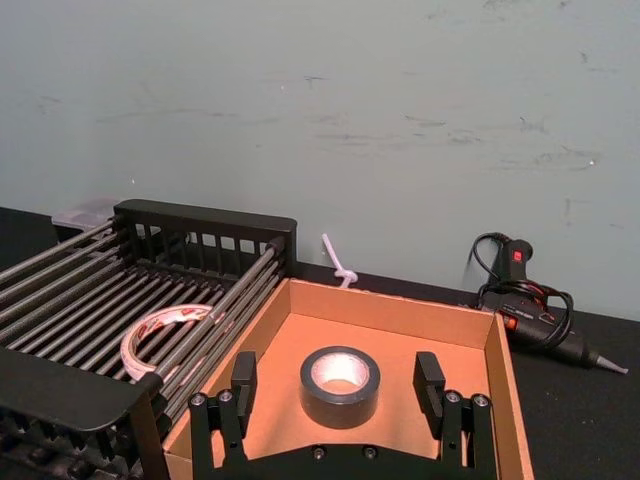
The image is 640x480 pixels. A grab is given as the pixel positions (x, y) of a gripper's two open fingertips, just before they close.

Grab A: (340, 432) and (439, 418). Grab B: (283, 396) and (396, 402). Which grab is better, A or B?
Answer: B

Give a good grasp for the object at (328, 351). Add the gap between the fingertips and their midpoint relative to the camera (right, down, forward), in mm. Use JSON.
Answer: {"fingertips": [[287, 390], [392, 395]], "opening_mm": 80, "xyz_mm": [13, 112, 300]}

